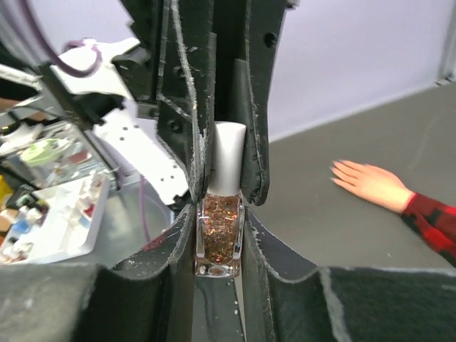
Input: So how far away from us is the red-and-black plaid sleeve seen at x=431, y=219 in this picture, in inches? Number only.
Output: 18.5
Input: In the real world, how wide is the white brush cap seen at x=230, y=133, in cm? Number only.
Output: 1.2
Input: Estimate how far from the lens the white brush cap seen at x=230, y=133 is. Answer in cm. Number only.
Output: 11.4
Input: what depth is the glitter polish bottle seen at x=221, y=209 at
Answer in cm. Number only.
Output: 11.7
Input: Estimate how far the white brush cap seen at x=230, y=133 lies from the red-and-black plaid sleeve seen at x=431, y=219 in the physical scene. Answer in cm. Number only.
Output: 50.4
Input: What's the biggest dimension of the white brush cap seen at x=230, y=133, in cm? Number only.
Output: 3.1
